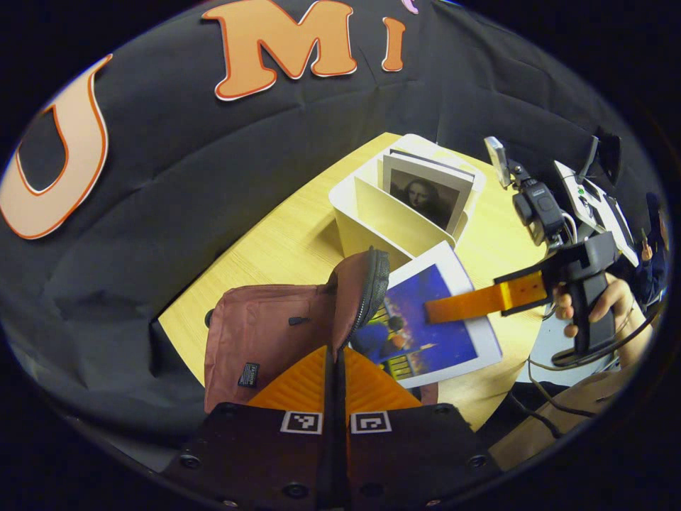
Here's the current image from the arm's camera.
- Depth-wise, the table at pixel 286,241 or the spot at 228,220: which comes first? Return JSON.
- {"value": "spot at 228,220"}
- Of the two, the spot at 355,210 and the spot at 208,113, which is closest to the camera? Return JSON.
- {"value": "spot at 208,113"}
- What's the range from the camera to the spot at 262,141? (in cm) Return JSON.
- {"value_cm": 39.9}
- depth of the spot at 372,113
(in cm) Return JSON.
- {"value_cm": 66.3}
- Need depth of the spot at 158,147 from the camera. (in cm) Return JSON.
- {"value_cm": 22.7}
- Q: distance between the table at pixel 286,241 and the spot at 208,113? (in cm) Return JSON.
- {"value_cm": 38.6}
